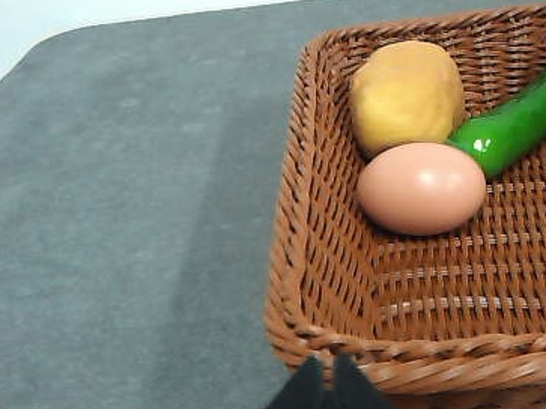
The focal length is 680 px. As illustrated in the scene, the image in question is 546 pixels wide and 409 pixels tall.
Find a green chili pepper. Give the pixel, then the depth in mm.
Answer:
(537, 98), 359 mm

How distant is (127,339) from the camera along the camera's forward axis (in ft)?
1.031

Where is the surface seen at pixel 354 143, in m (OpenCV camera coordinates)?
(0.044, -0.033, 0.368)

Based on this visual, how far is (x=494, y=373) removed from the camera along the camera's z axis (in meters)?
0.187

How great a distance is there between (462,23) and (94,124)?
27.4 cm

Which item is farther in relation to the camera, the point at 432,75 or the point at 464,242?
the point at 432,75

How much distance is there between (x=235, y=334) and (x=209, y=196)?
0.122 meters

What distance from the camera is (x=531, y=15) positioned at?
409 millimetres

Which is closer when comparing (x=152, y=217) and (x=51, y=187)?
(x=152, y=217)

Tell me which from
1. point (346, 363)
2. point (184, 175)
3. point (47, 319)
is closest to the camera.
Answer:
point (346, 363)

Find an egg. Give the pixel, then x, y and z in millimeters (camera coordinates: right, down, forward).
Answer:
[421, 188], at (66, -7, 300)

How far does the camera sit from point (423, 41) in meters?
0.420

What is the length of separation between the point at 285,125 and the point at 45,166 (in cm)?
16.2

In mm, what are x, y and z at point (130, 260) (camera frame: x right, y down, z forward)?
(-74, 30, 364)

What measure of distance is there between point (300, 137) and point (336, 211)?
1.62 inches

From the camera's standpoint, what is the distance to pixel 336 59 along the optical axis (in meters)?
0.423

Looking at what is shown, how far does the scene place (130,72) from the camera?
0.604m

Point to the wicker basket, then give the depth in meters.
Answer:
(543, 301), 0.278 meters

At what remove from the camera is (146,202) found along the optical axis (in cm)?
41.3

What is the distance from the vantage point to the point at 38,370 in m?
0.306
